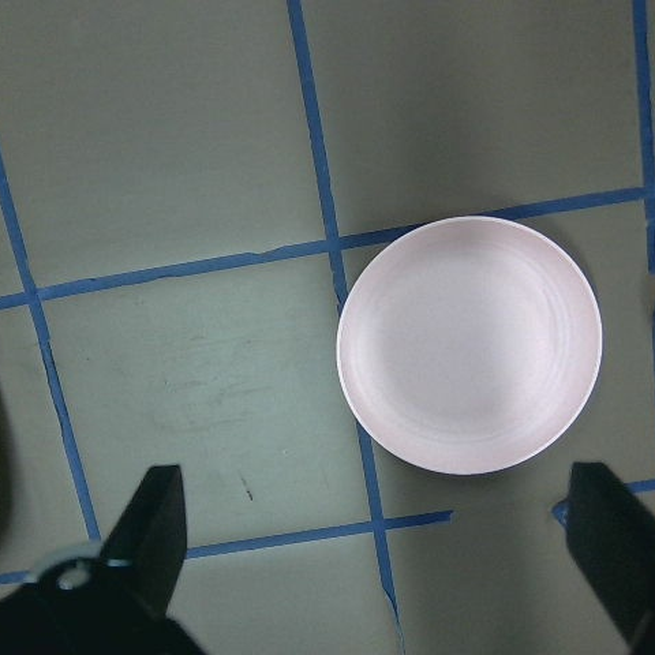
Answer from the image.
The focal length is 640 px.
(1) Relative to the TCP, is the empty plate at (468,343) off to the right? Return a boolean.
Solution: True
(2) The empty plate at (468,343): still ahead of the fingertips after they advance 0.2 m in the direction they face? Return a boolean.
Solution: True
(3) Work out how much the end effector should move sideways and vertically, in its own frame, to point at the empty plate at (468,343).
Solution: Right 0.089 m, down 0.045 m
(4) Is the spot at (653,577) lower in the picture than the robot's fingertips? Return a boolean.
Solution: True
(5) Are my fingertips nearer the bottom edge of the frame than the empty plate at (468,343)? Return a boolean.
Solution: True
